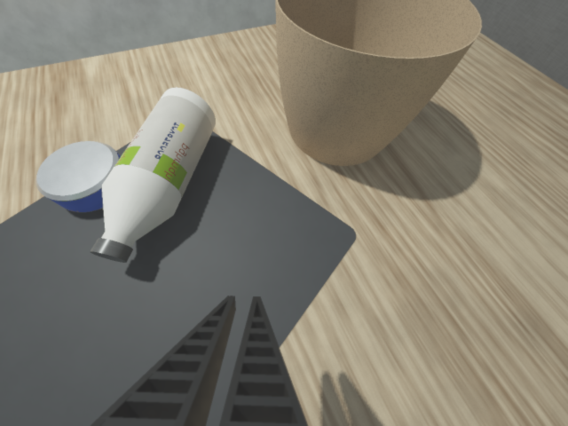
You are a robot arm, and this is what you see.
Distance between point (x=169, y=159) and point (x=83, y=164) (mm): 111
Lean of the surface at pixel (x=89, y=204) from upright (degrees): 0
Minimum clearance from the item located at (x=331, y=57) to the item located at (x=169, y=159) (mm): 91
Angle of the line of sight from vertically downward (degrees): 28
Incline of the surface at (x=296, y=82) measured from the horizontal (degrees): 85
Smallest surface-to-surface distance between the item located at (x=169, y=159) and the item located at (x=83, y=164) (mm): 13
